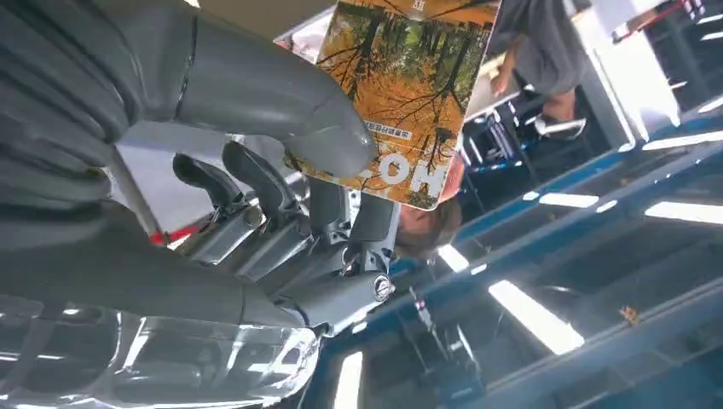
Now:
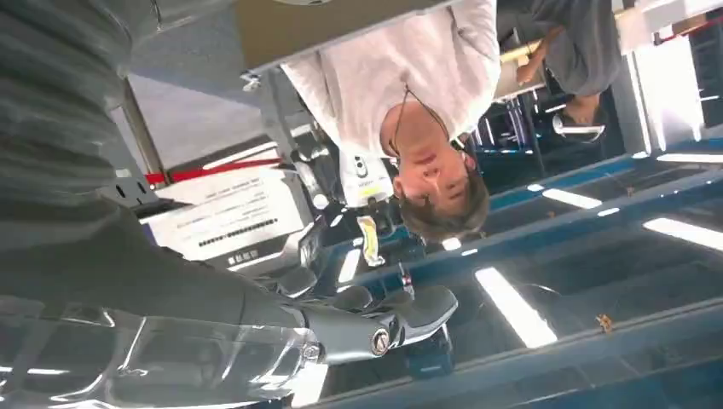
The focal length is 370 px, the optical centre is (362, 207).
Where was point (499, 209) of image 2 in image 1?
[500, 222]
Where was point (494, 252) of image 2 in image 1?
[503, 265]
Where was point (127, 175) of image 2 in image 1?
hidden
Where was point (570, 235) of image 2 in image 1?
[575, 235]
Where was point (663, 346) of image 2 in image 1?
[695, 329]
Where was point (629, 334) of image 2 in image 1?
[657, 322]
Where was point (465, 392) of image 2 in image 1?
out of view
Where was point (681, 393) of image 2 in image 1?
out of view
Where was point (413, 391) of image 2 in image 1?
out of view
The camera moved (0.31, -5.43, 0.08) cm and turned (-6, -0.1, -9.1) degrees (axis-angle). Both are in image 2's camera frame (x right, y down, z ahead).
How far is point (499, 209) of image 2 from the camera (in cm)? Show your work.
In image 1: (500, 222)
Lens distortion: small
With the camera's turn undone = (500, 222) rotated by (6, 0.1, 9.1) degrees = (499, 205)
Shift in y = 205 - 209 = -4 px, too small to triangulate
Depth ≈ 490.8 cm
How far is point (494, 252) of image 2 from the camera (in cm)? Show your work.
In image 1: (503, 265)
Lens distortion: small
With the camera's turn undone = (503, 265) rotated by (6, 0.1, 9.1) degrees = (494, 247)
Shift in y = 247 - 252 = -5 px, too small to triangulate
Depth ≈ 420.2 cm
